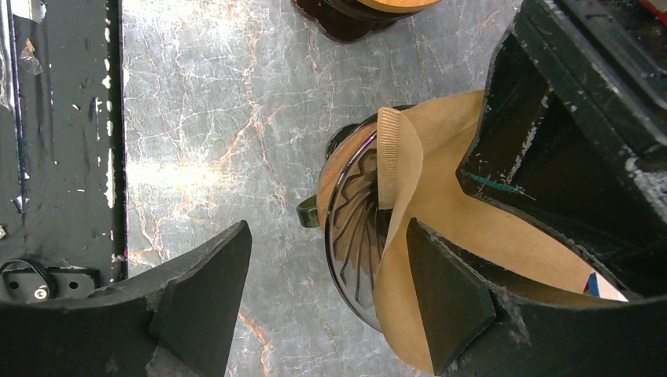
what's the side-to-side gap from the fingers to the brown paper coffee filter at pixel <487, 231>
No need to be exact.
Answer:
Right 0.07 metres
